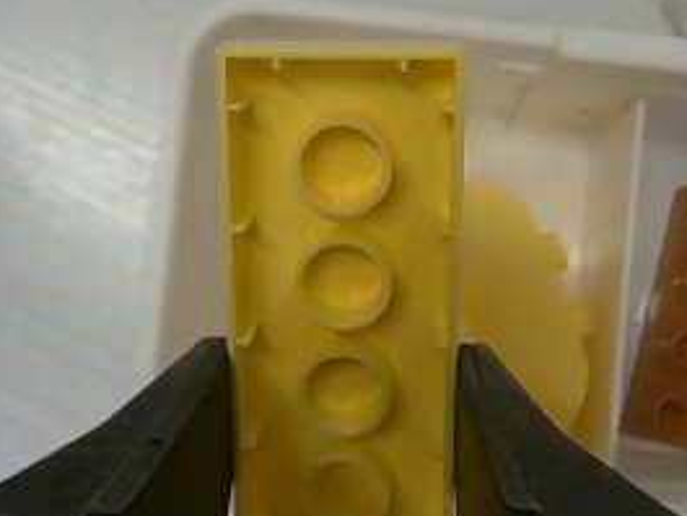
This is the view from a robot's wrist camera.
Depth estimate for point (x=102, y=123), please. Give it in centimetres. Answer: Somewhere near 26.1 centimetres.
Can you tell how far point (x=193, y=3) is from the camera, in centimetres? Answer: Roughly 26.2 centimetres from the viewpoint.
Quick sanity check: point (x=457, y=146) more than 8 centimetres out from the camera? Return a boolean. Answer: True
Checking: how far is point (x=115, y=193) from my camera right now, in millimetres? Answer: The depth is 260 millimetres.
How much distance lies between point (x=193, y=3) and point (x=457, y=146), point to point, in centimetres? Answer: The distance is about 14.8 centimetres.
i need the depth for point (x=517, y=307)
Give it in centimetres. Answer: Close to 22.3 centimetres.
